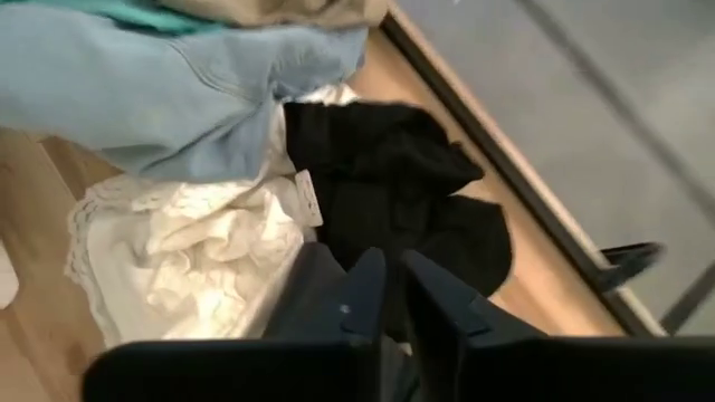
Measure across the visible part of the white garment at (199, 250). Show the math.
True span ≈ 21.7 cm
Edges: (89, 297), (303, 207)
Apparent span = √((303 - 89)² + (297 - 207)²) = 232 px
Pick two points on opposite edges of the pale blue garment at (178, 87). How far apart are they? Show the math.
True span ≈ 11.4 cm
Edges: (171, 178), (182, 37)
Apparent span = √((182 - 171)² + (178 - 37)²) = 141 px
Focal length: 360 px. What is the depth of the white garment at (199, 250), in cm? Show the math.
Depth = focal length · true span / apparent span = 360 · 21.7 / 232 = 33.7 cm
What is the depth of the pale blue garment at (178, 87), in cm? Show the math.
Depth = focal length · true span / apparent span = 360 · 11.4 / 141 = 29.1 cm
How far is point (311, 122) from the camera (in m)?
0.321
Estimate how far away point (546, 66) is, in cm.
163.1
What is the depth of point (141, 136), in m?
0.281
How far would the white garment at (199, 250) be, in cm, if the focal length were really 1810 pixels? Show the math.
Depth = focal length · true span / apparent span = 1810 · 21.7 / 232 = 169.3 cm
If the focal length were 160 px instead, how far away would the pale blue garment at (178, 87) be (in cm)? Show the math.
Depth = focal length · true span / apparent span = 160 · 11.4 / 141 = 12.9 cm
